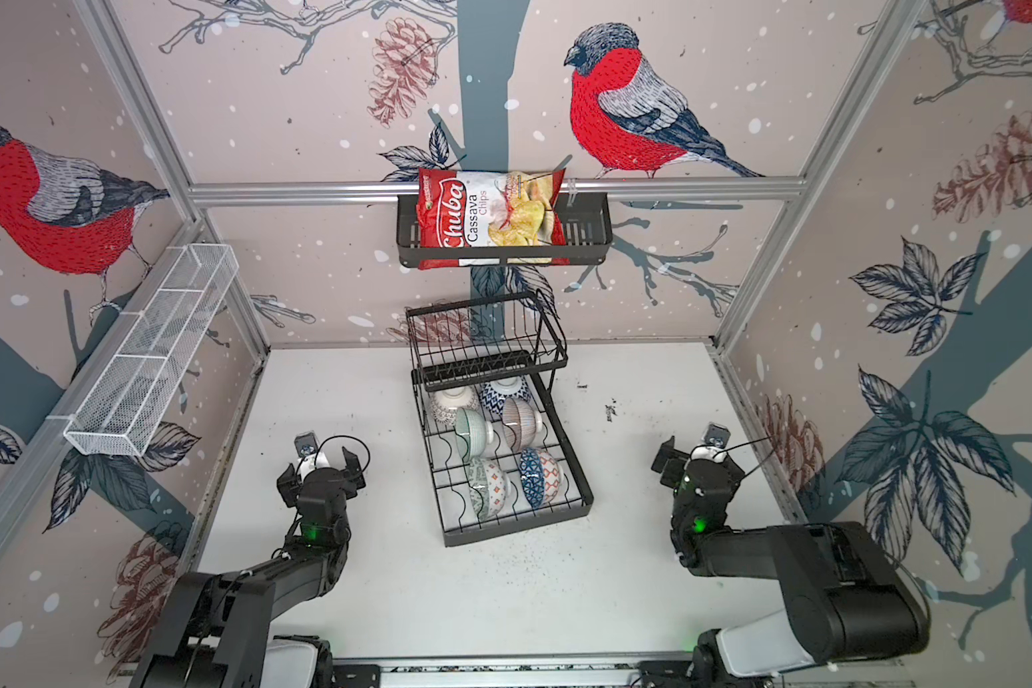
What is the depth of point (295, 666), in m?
0.600
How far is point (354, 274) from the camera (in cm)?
112.2
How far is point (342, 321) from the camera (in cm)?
123.0
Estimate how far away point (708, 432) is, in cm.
79.5
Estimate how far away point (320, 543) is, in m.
0.707
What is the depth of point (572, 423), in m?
1.084
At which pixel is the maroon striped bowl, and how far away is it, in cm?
(521, 424), 95.1 cm
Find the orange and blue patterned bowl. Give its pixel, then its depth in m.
(495, 393), 1.047 m
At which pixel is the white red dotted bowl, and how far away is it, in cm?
(447, 403), 103.5 cm
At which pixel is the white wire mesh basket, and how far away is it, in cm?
(114, 413), 70.9 cm
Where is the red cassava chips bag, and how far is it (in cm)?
(458, 208), 88.8 cm
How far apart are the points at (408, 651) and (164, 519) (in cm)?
51.3
